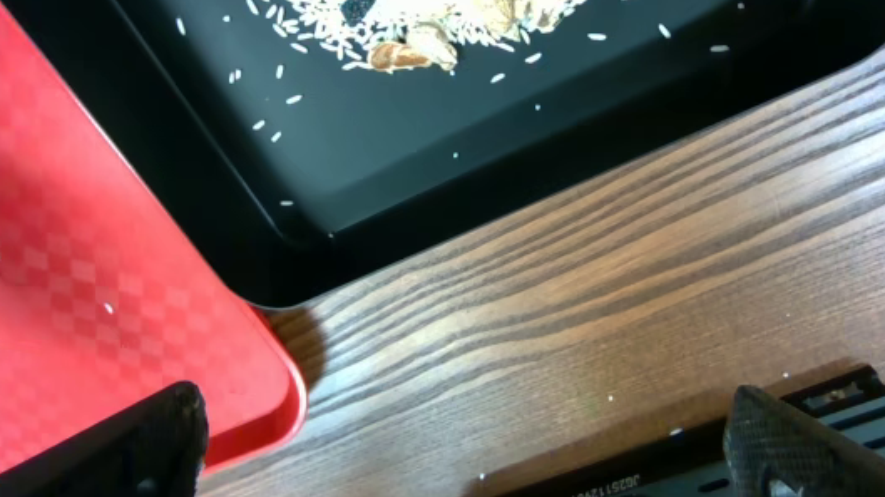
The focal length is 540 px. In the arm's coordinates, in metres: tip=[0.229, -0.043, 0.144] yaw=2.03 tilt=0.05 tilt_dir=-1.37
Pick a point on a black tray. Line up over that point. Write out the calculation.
Black tray: pixel (420, 151)
Where the gripper would land: (484, 149)
Offset right in the picture ≈ -0.027 m
Offset up in the picture ≈ -0.001 m
Picture right, in the arm's axes = (cos(yaw), sin(yaw)) = (cos(2.03), sin(2.03)) = (-0.443, 0.896)
Picture up, in the arm's axes = (-sin(yaw), cos(yaw)) = (-0.896, -0.443)
Move = offset right × picture right + offset up × picture up = -0.027 × (-0.443, 0.896) + (-0.001) × (-0.896, -0.443) = (0.013, -0.024) m
New position = tip + move = (0.229, -0.043) + (0.013, -0.024) = (0.242, -0.067) m
Distance to move = √(0.013² + (-0.024)²) = 0.027 m
Lined up already (within 0.02 m)? 0.027 ≥ 0.02, so no
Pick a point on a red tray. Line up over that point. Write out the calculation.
Red tray: pixel (89, 313)
Where the gripper would land: (484, 149)
Offset right in the picture ≈ -0.210 m
Offset up in the picture ≈ -0.096 m
Picture right, in the arm's axes = (cos(yaw), sin(yaw)) = (cos(2.03), sin(2.03)) = (-0.443, 0.896)
Picture up, in the arm's axes = (-sin(yaw), cos(yaw)) = (-0.896, -0.443)
Move = offset right × picture right + offset up × picture up = -0.210 × (-0.443, 0.896) + (-0.096) × (-0.896, -0.443) = (0.179, -0.146) m
New position = tip + move = (0.229, -0.043) + (0.179, -0.146) = (0.408, -0.189) m
Distance to move = √(0.179² + (-0.146)²) = 0.231 m
Lined up already (within 0.02 m)? 0.231 ≥ 0.02, so no
